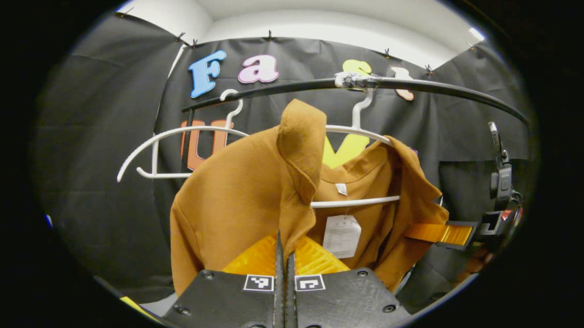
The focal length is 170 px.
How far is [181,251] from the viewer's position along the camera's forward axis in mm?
128

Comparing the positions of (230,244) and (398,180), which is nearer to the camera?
(230,244)

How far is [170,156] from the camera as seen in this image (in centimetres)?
70.5

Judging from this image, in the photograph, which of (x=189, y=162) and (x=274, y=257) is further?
(x=189, y=162)

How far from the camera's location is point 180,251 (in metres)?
0.127

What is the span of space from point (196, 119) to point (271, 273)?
866 mm

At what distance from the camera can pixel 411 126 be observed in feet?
2.279

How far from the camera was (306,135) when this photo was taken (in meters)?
0.112

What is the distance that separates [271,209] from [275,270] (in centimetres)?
6.8

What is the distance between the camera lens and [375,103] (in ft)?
2.291

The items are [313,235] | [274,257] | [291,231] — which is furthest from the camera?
[313,235]

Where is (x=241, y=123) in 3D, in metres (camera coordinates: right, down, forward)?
(-0.235, -0.215, 0.727)

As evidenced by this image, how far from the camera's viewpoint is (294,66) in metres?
0.720

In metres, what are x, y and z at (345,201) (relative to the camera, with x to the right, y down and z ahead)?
(0.061, 0.049, 0.181)

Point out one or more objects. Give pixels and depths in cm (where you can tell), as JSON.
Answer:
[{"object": "brown jacket", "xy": [244, 197], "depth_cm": 13.7}, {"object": "rail", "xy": [421, 87]}]

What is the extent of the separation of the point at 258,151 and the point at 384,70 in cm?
97.2

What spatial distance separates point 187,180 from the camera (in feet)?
0.429

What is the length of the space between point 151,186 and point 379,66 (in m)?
1.462
